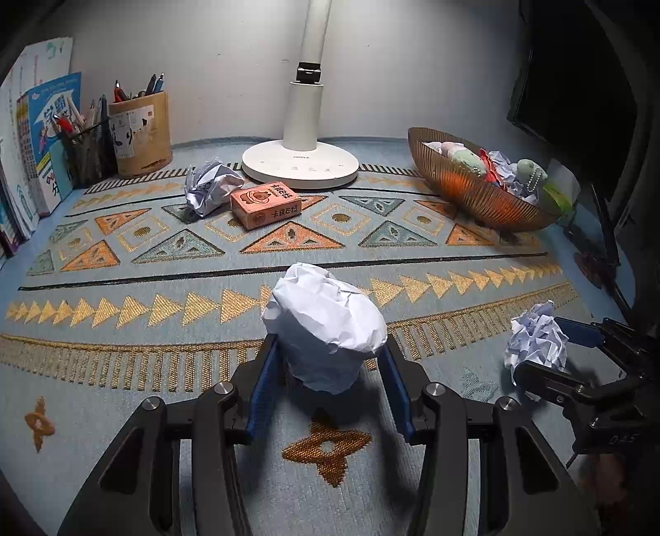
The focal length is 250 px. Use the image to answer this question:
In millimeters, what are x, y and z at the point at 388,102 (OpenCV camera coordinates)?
(110, -306, 365)

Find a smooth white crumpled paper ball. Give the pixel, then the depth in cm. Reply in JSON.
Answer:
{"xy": [326, 326], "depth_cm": 9.2}

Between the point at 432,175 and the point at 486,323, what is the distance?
191mm

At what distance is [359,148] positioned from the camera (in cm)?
40.5

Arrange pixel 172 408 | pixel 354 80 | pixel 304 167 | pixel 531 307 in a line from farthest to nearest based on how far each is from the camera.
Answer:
1. pixel 354 80
2. pixel 304 167
3. pixel 531 307
4. pixel 172 408

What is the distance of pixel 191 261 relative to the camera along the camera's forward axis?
0.591 ft

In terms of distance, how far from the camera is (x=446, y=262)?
22.3cm

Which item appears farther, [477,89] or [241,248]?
[477,89]

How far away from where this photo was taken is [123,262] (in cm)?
16.7

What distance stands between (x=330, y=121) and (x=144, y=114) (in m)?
0.300

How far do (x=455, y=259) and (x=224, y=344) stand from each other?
216 millimetres

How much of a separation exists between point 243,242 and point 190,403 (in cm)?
15.2

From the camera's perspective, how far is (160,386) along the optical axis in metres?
0.111

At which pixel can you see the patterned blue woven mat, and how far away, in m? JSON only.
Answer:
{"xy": [124, 371], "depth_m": 0.109}

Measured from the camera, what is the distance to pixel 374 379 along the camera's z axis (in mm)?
136

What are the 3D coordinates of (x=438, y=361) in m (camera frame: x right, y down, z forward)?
(0.073, 0.057, 0.148)

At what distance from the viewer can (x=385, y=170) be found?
0.363 metres

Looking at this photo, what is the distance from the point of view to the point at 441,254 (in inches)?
9.07

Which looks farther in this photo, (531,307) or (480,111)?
(480,111)
